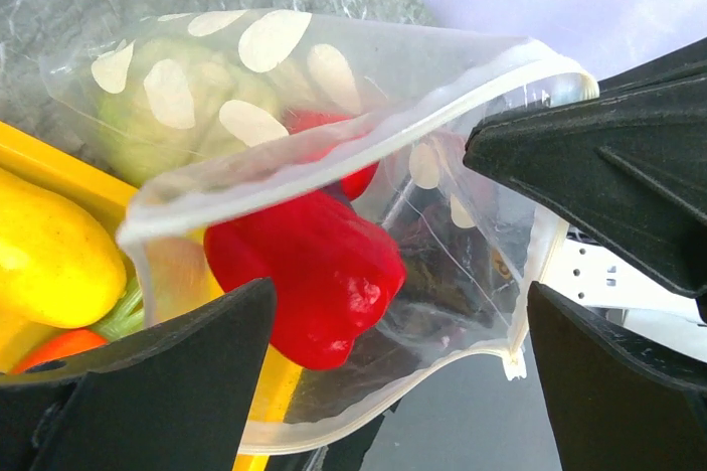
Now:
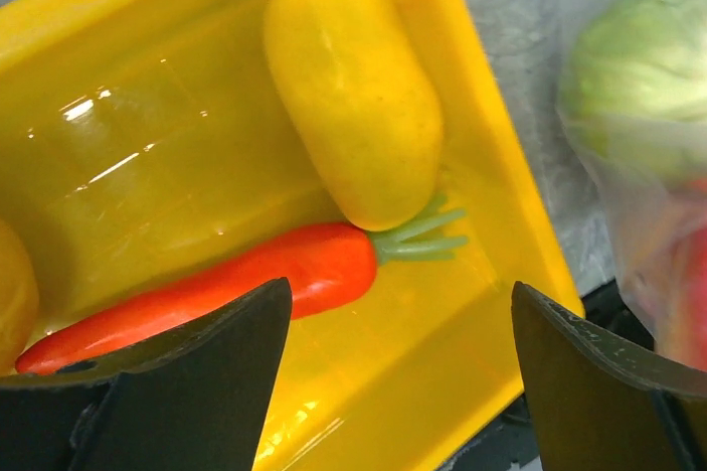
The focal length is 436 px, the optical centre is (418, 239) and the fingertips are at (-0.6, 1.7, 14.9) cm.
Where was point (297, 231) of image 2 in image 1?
[36, 353]
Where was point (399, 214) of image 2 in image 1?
[99, 302]
